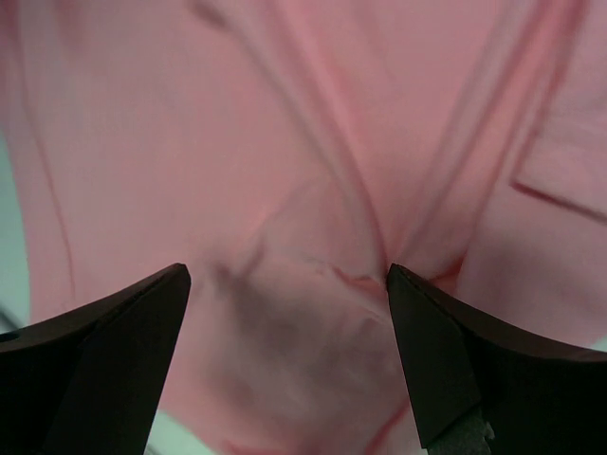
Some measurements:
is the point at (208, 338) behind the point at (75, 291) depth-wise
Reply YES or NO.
NO
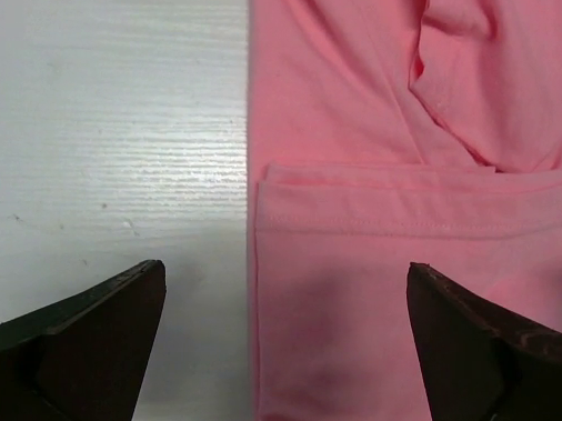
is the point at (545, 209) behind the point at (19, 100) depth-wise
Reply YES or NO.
YES
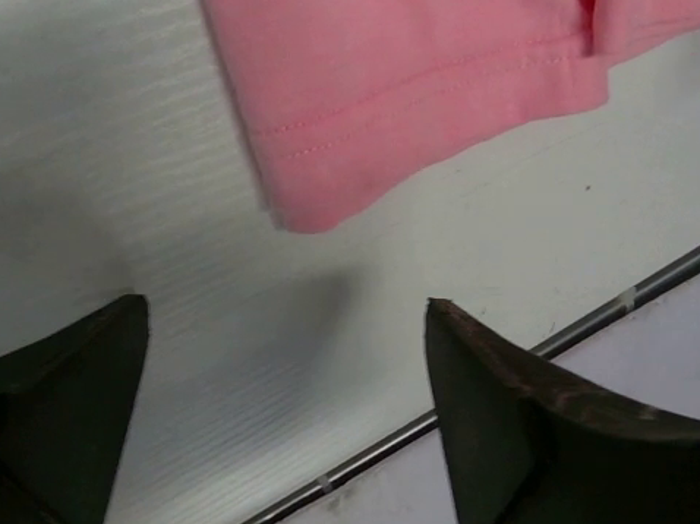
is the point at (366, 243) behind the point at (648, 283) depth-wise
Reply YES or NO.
NO
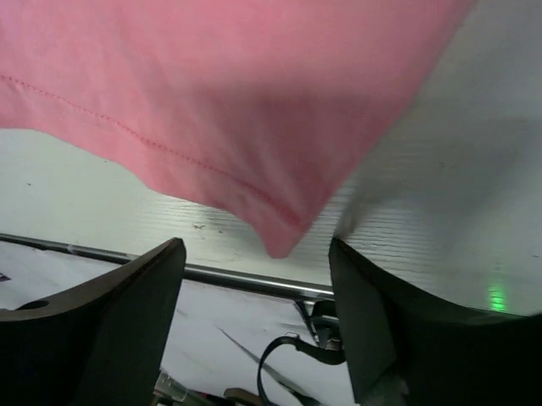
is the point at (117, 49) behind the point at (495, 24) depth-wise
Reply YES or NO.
YES
